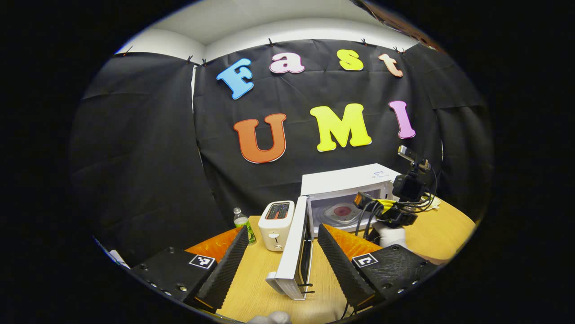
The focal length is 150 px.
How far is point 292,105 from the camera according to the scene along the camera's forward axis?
30.02 inches

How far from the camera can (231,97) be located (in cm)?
75.5

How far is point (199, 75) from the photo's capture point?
2.335 ft

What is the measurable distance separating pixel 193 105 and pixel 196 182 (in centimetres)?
57.2

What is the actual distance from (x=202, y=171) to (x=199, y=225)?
36.6 cm

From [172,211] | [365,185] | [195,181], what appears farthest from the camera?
[195,181]

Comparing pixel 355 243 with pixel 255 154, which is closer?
pixel 355 243

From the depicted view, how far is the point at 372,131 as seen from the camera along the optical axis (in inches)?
29.52

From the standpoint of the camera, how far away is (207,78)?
72.3 cm

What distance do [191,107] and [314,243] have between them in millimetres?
1051

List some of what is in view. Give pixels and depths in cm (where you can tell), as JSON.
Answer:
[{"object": "white microwave door", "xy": [294, 252], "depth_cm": 20.2}, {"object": "tabletop", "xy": [251, 288]}]

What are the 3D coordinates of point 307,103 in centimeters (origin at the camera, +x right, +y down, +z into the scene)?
(12.0, -40.0, 76.0)

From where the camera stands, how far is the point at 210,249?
8.4 cm

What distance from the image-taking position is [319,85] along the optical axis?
742 millimetres

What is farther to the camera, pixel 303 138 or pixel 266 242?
pixel 303 138

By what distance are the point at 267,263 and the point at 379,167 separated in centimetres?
65.1

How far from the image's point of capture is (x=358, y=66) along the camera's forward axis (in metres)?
0.687

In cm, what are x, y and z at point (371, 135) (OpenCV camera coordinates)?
(52.0, -20.1, 75.4)
